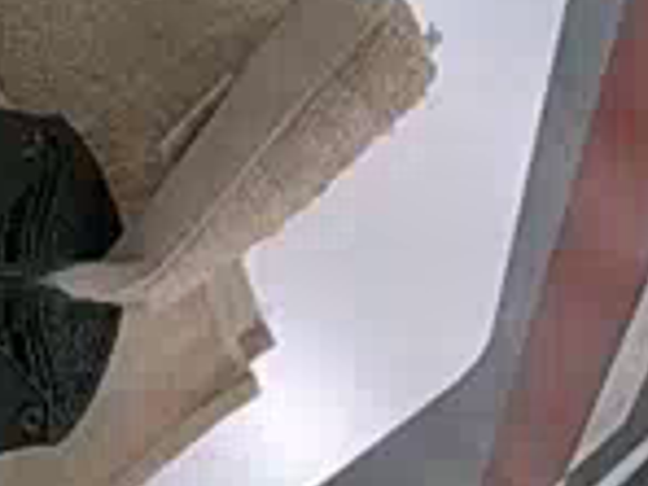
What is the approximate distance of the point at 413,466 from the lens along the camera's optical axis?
3507 mm

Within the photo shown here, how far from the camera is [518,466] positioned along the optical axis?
457.5cm

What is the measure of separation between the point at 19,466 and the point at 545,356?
3541mm

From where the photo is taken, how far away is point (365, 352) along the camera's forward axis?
0.650 meters

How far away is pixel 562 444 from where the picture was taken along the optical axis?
193.55 inches

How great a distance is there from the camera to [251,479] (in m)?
0.652

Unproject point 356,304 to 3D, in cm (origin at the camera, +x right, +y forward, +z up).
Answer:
(2.3, 60.7, -3.9)

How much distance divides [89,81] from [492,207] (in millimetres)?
375

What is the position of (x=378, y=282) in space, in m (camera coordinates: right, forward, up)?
(0.036, 0.605, -0.025)

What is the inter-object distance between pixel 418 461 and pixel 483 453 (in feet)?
2.089

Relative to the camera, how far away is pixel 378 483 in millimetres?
3341

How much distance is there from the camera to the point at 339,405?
0.675 meters

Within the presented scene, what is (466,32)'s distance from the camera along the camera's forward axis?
1.657ft

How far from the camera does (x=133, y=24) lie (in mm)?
323

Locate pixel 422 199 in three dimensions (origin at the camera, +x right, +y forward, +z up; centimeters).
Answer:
(6.1, 57.7, 2.6)

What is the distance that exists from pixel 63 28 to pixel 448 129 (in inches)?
10.96
